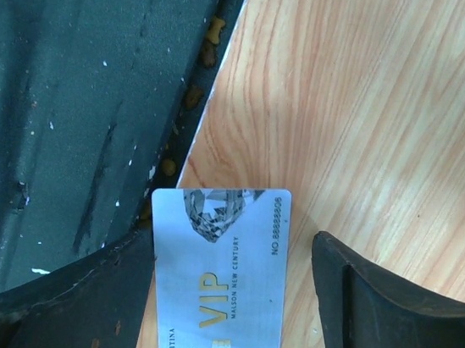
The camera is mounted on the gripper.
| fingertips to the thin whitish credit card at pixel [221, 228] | 0.7 cm |
